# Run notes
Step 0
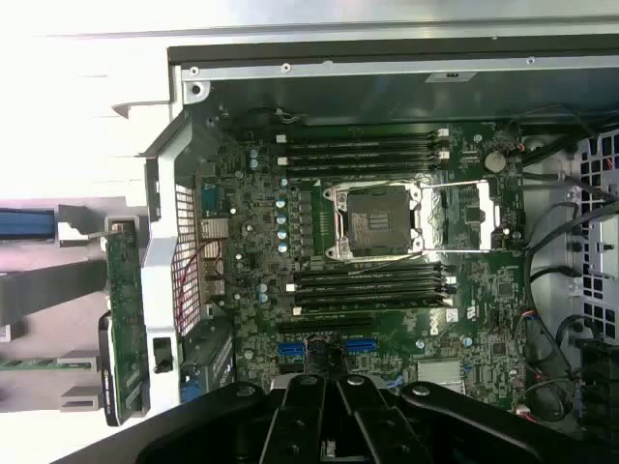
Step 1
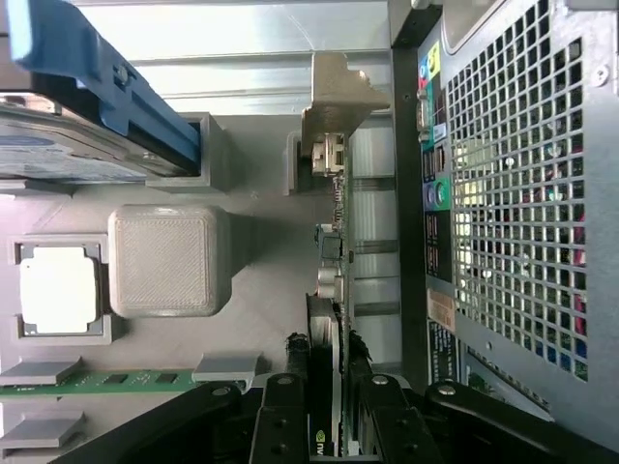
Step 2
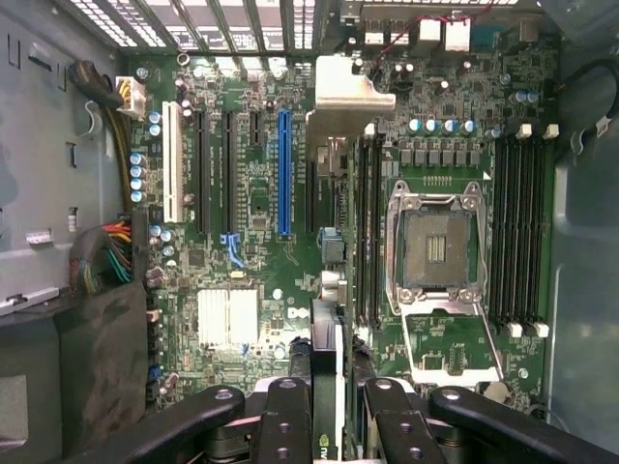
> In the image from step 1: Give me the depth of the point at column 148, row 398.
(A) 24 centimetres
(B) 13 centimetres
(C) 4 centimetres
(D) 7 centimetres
(A)
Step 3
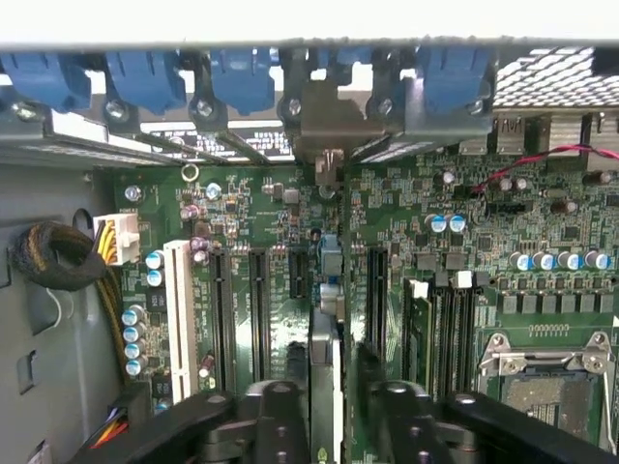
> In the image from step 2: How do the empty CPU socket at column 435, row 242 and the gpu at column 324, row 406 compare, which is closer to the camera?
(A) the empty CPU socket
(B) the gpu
(B)
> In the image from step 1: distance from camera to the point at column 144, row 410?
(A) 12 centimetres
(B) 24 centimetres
(B)
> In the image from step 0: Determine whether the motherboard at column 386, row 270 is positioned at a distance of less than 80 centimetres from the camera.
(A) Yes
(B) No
(A)
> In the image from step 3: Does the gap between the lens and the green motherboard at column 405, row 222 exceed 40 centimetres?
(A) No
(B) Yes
(A)
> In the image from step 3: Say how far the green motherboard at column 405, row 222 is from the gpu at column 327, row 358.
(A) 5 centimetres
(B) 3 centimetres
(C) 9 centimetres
(C)
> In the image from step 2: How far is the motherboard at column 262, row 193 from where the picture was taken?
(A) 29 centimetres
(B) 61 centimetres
(A)
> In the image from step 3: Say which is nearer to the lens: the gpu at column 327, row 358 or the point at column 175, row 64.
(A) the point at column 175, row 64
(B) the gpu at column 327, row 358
(A)
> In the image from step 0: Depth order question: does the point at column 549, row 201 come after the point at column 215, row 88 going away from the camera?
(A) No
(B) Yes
(B)
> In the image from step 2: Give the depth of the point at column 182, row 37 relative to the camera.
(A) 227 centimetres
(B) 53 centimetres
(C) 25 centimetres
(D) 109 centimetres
(C)
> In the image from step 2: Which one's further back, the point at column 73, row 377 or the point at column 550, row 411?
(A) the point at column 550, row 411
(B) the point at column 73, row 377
(A)
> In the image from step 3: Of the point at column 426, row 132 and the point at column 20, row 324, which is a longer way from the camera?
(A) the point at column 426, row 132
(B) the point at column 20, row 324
(B)
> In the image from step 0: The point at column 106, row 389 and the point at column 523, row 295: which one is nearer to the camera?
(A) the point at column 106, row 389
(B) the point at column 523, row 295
(A)
